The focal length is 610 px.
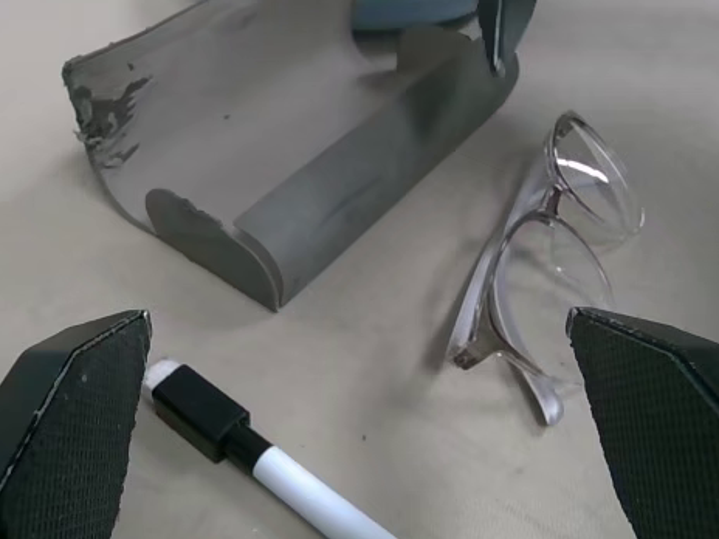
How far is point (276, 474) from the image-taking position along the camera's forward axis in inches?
5.27

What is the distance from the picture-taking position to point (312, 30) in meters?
0.248

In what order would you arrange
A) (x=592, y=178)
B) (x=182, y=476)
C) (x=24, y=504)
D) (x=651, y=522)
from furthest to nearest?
(x=592, y=178) → (x=182, y=476) → (x=651, y=522) → (x=24, y=504)

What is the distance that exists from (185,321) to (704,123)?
21.2 centimetres

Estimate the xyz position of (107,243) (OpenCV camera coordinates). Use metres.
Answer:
(-0.082, -0.008, 0.193)

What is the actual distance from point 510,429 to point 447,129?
113mm

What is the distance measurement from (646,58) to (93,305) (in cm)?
25.4

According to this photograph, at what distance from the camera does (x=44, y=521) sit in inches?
2.39

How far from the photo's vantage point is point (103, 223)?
19.9 cm

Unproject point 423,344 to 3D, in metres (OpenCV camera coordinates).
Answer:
(0.018, 0.021, 0.171)

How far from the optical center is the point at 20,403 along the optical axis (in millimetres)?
63

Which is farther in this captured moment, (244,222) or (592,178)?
(592,178)

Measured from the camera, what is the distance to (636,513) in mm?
86

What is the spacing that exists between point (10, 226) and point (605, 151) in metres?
0.212

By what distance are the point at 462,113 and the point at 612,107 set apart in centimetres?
6.9

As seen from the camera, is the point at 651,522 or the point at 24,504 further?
the point at 651,522

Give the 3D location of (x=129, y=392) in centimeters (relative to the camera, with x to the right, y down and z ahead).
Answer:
(-3.5, 1.9, 8.9)

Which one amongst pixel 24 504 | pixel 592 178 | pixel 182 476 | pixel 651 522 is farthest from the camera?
pixel 592 178

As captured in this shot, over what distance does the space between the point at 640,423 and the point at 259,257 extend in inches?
4.27

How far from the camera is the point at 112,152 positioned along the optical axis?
20.1 cm

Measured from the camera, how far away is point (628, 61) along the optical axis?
0.279 m

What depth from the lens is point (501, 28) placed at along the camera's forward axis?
197mm

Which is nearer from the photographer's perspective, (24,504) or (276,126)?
(24,504)
